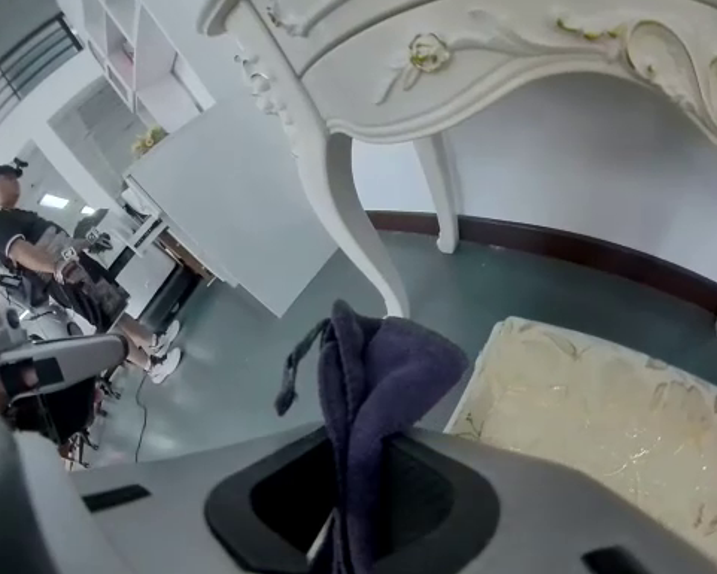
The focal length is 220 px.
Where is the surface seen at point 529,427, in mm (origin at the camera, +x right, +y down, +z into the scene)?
(90, 70, 86)

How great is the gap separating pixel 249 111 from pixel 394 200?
62.8 cm

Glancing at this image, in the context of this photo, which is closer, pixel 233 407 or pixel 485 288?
pixel 485 288

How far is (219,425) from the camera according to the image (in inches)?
27.99

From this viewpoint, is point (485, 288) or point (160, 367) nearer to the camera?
point (485, 288)

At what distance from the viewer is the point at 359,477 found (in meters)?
0.072

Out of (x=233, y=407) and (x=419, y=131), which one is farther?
(x=233, y=407)

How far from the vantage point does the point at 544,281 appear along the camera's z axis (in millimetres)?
558

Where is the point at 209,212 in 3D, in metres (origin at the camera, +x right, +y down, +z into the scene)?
(-0.489, -0.255, 0.648)

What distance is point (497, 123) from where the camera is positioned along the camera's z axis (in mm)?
438

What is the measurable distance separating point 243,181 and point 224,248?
0.802 feet

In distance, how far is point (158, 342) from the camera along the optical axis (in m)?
1.164

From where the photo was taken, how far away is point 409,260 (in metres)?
0.846

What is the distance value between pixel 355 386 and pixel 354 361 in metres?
0.011

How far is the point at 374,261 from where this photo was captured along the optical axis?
0.422m

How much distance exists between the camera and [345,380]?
3.65 inches

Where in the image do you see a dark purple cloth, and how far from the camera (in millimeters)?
(368, 385), 92 millimeters

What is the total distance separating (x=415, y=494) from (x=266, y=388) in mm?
823
